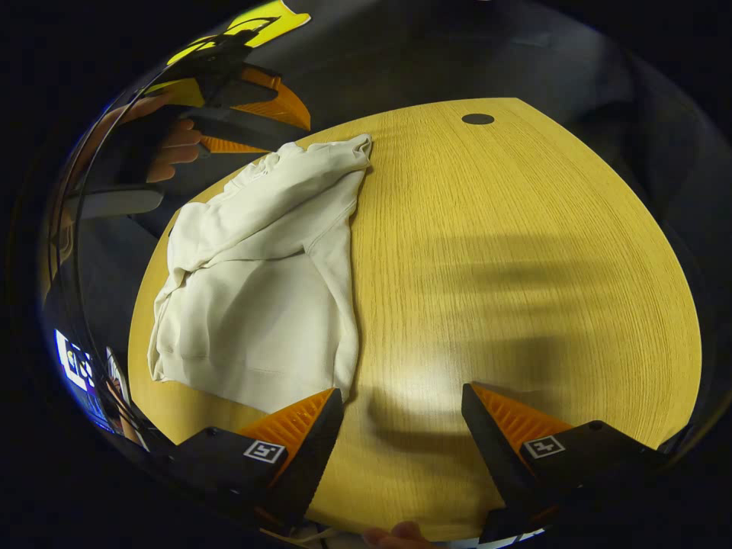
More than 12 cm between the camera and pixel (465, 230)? yes
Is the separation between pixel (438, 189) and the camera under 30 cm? yes
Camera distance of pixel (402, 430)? 14.3 cm
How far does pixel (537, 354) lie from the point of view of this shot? 13.3 cm
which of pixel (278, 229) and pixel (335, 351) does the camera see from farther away pixel (278, 229)
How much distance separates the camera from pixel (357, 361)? 18.5 cm
